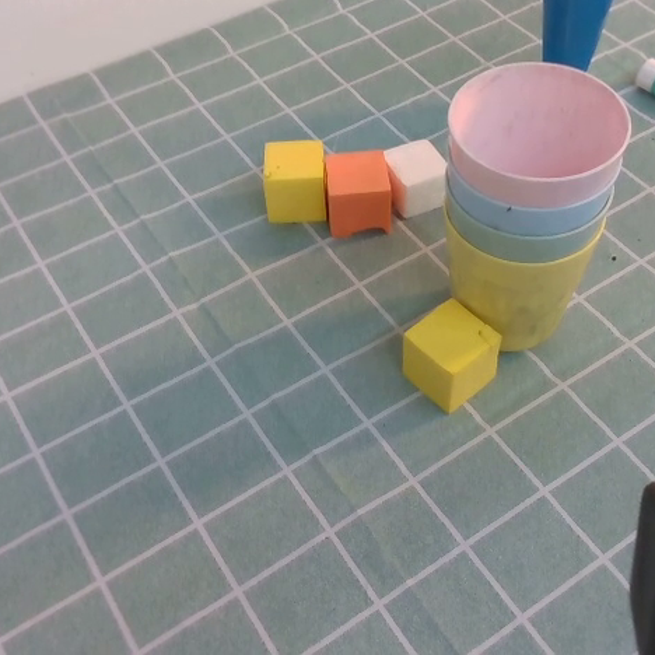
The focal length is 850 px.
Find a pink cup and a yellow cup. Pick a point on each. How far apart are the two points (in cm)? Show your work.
Pink cup: pixel (539, 129), depth ≈ 40.6 cm
Yellow cup: pixel (521, 298), depth ≈ 41.4 cm
Offset across the image ≈ 8.1 cm
Depth offset = 41.4 − 40.6 = 0.8 cm
Distance = √(offset across the image² + depth offset²) = √(8.1² + 0.8²) = 8.1 cm
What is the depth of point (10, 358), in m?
0.472
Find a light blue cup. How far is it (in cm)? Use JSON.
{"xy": [505, 217], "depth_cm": 37.3}
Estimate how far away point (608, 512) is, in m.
0.409
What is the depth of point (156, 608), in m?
0.383
